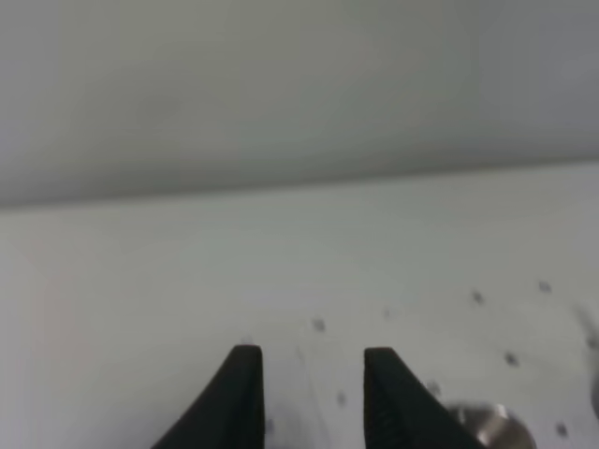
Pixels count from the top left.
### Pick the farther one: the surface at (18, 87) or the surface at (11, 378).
Of the surface at (18, 87) and the surface at (11, 378), the one farther from the camera is the surface at (18, 87).

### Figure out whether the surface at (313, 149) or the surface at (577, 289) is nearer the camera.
In the depth comparison of the surface at (577, 289) and the surface at (313, 149), the closer one is the surface at (577, 289).

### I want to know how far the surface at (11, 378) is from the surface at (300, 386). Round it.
distance from the surface at (11, 378) to the surface at (300, 386) is roughly 9 inches

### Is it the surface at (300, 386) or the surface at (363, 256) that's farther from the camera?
Ranking the surface at (300, 386) and the surface at (363, 256) by depth, the farther comes out as the surface at (363, 256).

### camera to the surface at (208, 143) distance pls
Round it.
Relative to the camera, the surface at (208, 143) sits at a depth of 25 inches.

